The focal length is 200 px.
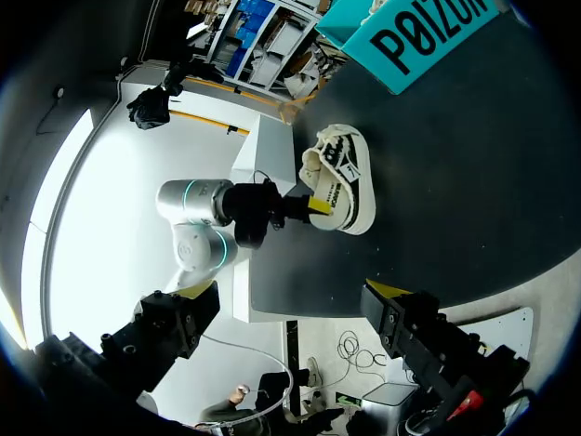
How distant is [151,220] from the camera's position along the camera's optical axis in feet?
4.474

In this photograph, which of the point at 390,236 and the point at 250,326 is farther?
the point at 250,326

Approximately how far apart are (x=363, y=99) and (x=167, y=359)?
52.8cm

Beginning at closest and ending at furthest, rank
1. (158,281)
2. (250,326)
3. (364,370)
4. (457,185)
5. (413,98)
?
(457,185) < (413,98) < (364,370) < (158,281) < (250,326)

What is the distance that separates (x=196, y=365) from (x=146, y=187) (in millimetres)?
1628

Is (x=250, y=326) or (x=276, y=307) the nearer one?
(x=276, y=307)

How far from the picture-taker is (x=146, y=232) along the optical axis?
4.313 ft

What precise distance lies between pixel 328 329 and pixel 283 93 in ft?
9.263

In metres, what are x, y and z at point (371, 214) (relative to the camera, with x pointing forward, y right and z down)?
(0.313, 0.137, -0.006)

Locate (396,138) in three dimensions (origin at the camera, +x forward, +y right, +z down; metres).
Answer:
(0.296, 0.191, -0.142)

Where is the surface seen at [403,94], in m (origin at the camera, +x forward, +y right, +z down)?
(0.280, 0.222, -0.242)

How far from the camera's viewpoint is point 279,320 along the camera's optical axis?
48.64 inches

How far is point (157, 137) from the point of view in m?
1.516

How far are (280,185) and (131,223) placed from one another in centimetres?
147.7

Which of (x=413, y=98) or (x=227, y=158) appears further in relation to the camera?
(x=227, y=158)

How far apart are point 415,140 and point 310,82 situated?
7.718 ft

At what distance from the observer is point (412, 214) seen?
25.6 cm

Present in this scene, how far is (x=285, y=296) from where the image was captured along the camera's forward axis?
534 mm

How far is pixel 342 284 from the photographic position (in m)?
0.358

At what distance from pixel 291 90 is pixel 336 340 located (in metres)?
2.872

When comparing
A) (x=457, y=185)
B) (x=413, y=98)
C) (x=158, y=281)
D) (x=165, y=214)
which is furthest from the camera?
(x=158, y=281)

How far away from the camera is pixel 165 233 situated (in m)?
1.400

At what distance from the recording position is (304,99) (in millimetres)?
1967
